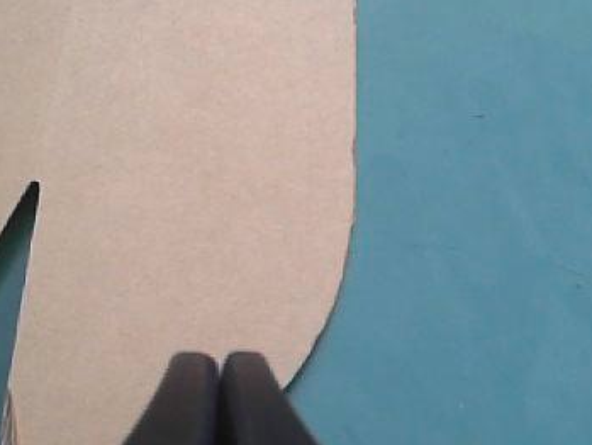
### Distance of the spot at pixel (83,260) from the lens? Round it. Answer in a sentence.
The spot at pixel (83,260) lies at roughly 25 cm from the camera.

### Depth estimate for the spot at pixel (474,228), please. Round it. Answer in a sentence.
The distance between the lens and the spot at pixel (474,228) is 27 cm.

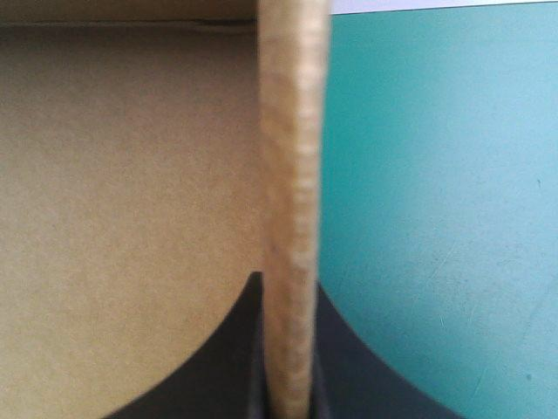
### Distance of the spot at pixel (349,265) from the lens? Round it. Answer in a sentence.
The spot at pixel (349,265) lies at roughly 45 cm from the camera.

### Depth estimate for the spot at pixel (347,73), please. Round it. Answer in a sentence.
The distance between the lens and the spot at pixel (347,73) is 56 cm.

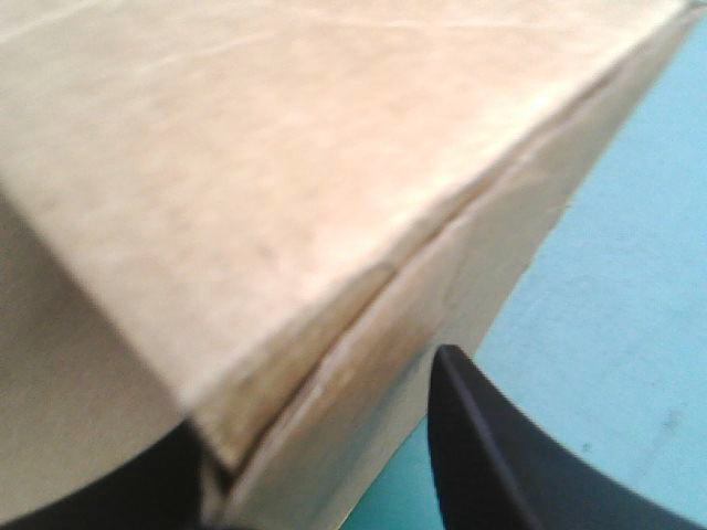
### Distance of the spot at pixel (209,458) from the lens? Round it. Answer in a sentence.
The spot at pixel (209,458) lies at roughly 7 cm from the camera.

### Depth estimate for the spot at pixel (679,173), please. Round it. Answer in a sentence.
The distance between the lens and the spot at pixel (679,173) is 28 cm.

